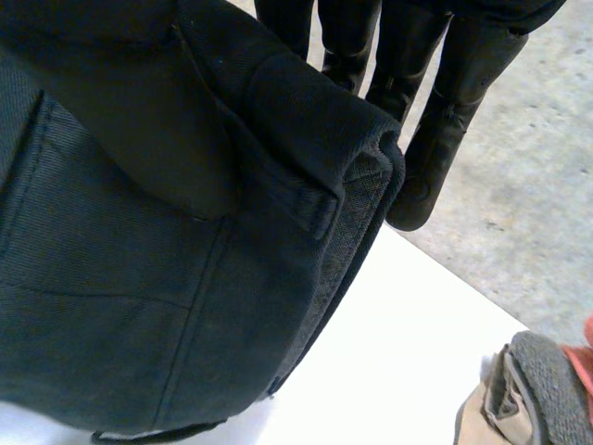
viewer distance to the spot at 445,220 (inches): 24.7
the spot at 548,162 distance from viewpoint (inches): 21.6
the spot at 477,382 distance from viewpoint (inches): 15.2
